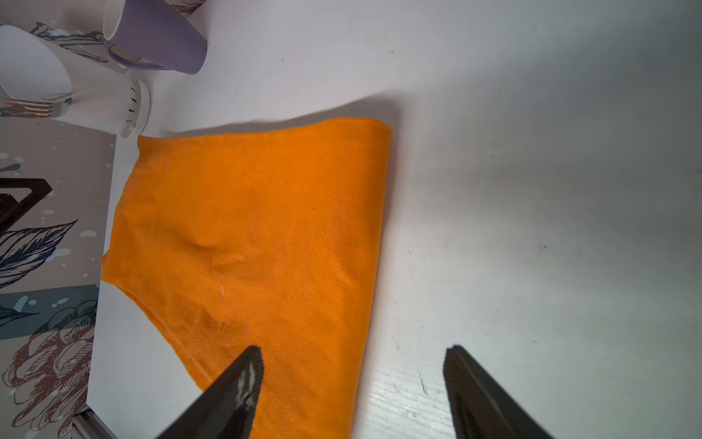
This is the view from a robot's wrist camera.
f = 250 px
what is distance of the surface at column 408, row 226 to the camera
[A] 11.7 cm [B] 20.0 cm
B
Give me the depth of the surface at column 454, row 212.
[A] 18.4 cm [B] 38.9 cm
A
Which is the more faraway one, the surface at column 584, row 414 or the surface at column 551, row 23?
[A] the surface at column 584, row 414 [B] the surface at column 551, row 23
B
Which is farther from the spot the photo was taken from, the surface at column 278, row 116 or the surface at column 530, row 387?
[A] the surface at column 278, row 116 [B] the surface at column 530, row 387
A
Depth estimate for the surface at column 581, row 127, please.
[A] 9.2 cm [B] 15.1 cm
B
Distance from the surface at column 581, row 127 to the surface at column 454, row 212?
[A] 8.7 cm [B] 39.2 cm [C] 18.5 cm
A
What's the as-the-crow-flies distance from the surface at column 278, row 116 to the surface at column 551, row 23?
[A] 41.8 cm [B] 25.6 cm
B
